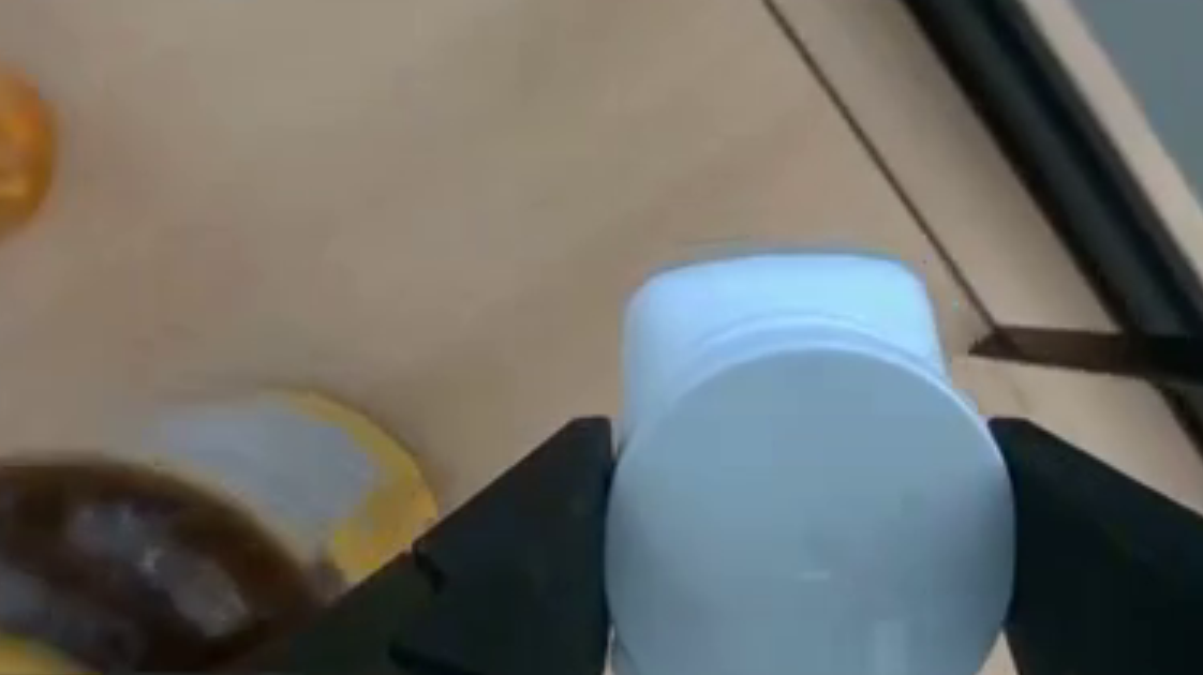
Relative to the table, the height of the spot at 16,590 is 5 inches.
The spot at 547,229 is 0 inches above the table.
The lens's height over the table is 9 inches.
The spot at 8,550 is 5 inches above the table.
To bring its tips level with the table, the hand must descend 5 inches.
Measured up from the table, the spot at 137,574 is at 5 inches.
